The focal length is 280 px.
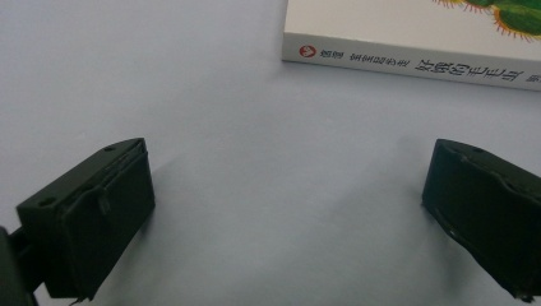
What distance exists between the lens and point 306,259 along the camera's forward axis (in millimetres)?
90

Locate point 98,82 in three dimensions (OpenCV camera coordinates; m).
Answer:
(-0.072, -0.030, 0.115)

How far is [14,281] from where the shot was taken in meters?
0.047

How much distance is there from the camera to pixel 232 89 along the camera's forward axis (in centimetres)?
11.4

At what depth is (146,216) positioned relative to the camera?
87mm

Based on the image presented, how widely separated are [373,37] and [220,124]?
6.7 centimetres

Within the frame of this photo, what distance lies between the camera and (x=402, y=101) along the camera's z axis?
0.368ft

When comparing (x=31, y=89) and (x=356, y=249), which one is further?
(x=31, y=89)

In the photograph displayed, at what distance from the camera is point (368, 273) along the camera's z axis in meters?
0.088

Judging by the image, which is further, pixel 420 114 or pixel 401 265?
pixel 420 114

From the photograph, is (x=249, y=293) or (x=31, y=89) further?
(x=31, y=89)

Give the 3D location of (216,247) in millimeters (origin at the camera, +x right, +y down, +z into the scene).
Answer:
(-18, 31, 91)

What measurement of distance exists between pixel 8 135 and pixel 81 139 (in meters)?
0.028

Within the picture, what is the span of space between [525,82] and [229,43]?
0.405 feet

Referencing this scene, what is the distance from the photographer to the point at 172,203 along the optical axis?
0.317ft

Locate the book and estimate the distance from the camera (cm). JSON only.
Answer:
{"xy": [408, 60], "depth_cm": 10.9}

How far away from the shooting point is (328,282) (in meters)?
0.087

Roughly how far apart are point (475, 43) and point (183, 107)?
4.56 inches
